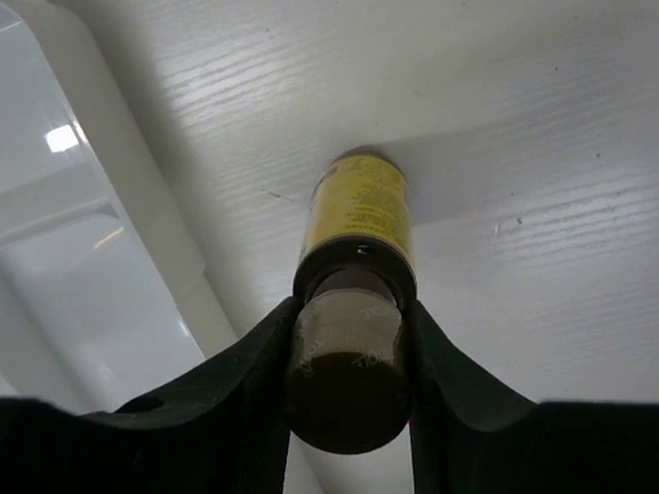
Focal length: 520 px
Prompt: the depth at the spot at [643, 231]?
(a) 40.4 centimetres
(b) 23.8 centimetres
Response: b

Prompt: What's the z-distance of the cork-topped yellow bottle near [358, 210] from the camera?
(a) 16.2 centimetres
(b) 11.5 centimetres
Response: a

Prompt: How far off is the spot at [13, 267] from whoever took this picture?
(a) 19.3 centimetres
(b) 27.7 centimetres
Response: b

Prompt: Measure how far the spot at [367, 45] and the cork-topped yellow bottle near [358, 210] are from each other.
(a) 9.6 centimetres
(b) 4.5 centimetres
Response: a

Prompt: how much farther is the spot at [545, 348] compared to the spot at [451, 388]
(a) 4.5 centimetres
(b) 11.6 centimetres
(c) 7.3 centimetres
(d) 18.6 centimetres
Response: d

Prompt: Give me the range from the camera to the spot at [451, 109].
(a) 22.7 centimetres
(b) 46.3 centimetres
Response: a

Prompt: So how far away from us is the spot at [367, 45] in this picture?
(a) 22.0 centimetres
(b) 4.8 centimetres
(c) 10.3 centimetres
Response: a

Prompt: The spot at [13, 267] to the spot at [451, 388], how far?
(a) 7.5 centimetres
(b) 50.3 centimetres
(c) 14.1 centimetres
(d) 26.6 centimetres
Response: d

